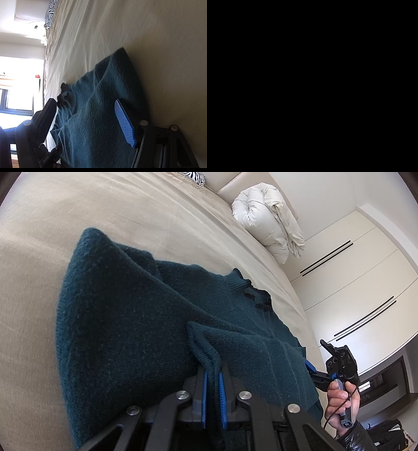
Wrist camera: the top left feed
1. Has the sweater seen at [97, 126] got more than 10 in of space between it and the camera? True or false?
false
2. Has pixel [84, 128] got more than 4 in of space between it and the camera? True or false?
true
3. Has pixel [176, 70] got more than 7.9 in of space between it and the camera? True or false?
false
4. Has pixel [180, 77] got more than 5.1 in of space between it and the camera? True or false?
false
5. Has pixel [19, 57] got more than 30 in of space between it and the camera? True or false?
true
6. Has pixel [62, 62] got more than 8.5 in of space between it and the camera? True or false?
true
